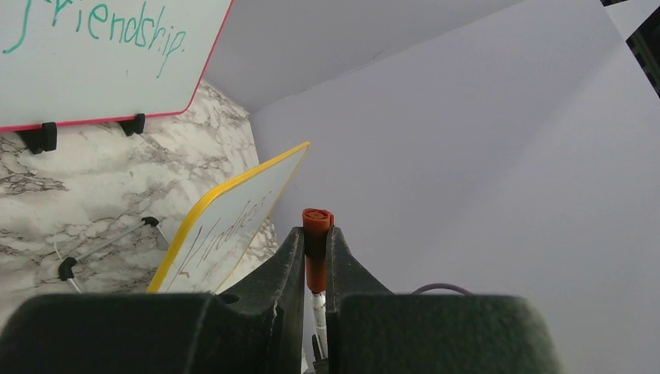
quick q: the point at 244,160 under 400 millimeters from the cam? no
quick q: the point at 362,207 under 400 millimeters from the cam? no
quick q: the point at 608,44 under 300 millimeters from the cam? no
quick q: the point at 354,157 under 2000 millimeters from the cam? yes
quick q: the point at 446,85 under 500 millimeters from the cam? no
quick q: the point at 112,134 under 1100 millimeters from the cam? yes
